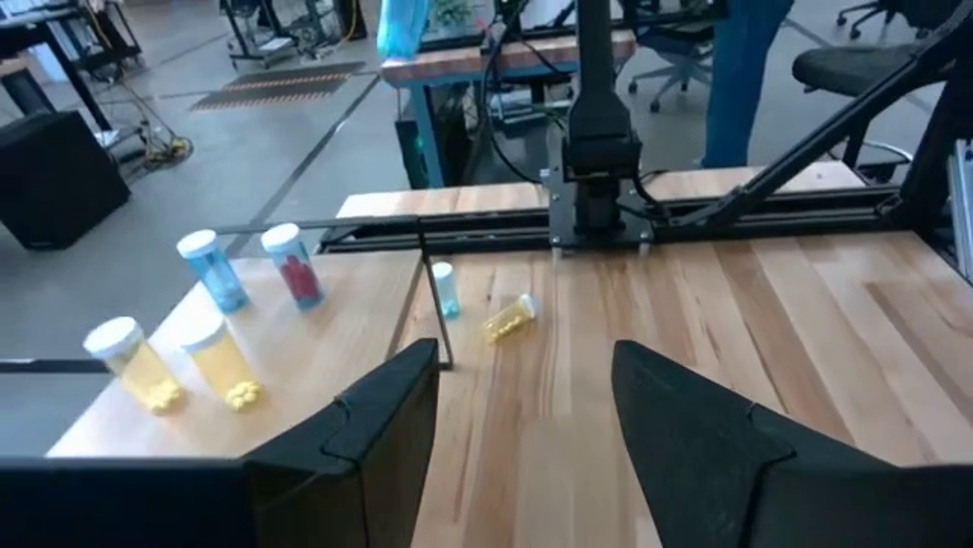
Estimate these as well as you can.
1. What lateral offset do the fingertips have to make up to be aligned with the blue bottle near (x=198, y=248)?
Left 22.0 cm
2. I need the approach-axis distance from the fingertips to the blue bottle near (x=198, y=248).
About 24.0 cm
